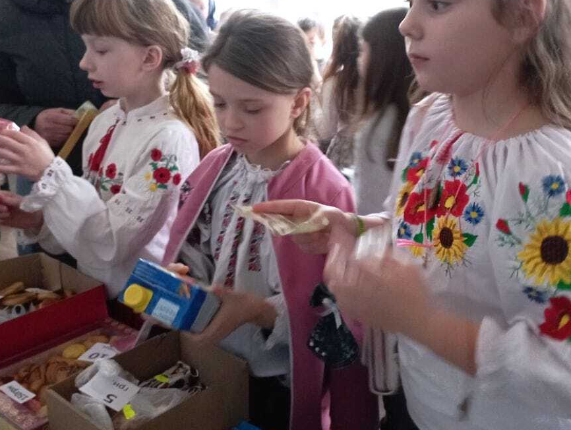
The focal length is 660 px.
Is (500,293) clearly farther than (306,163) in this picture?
No

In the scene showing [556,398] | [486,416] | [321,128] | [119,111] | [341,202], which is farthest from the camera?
[321,128]

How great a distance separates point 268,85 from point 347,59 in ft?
3.65

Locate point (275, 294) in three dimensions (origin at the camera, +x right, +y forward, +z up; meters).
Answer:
(-0.02, 1.35, -0.16)

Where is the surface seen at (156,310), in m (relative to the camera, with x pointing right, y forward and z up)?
(-0.21, 1.11, -0.16)

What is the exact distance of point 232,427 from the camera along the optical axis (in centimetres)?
109

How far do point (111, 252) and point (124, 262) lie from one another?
3.0 inches

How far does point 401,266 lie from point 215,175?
0.74m

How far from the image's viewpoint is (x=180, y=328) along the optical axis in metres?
1.14

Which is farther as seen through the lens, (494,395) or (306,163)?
(306,163)

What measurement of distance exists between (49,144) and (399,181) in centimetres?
108

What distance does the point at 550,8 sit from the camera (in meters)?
0.85

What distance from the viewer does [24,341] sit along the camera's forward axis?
1281mm

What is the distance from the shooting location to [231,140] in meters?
1.35

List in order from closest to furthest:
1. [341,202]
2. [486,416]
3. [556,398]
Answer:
[556,398] < [486,416] < [341,202]

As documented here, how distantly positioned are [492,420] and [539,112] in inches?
17.5

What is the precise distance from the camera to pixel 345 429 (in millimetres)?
1375

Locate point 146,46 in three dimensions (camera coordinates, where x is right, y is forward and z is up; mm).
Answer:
(-340, 1607, 412)

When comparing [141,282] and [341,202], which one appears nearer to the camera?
[141,282]

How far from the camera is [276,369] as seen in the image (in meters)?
1.37

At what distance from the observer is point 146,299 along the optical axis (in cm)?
111

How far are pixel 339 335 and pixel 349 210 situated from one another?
30cm

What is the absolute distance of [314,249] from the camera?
114cm
